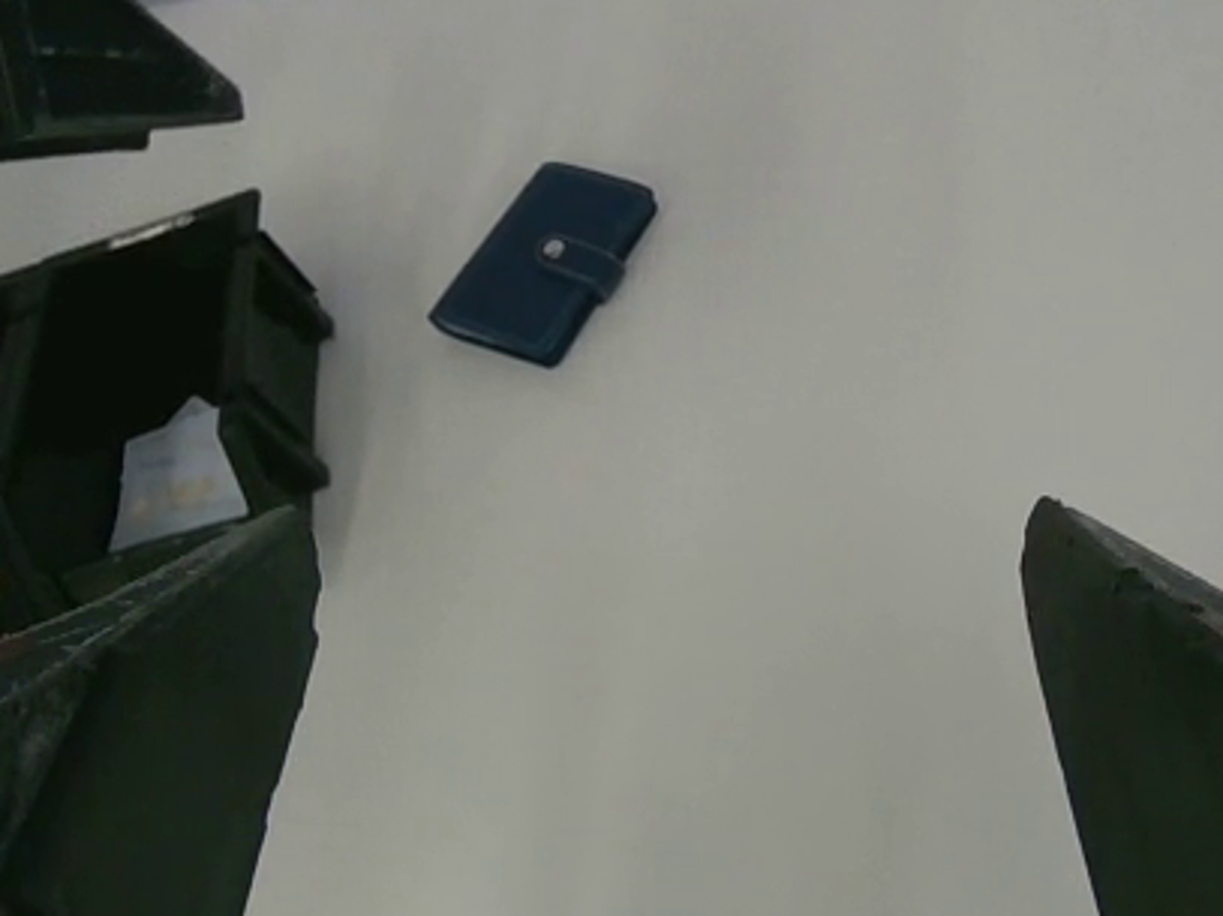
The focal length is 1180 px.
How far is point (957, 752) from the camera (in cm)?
40.6
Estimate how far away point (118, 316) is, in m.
0.592
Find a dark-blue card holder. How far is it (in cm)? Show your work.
Position in the image: (554, 256)
Endpoints: (488, 347), (617, 177)
Apparent size = sqrt((617 - 488)^2 + (347 - 177)^2) = 213 px
Physical size: about 10.8 cm
Depth = focal length * physical size / apparent size = 1180 * 10.8 / 213 = 59.8 cm
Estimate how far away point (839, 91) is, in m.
0.603
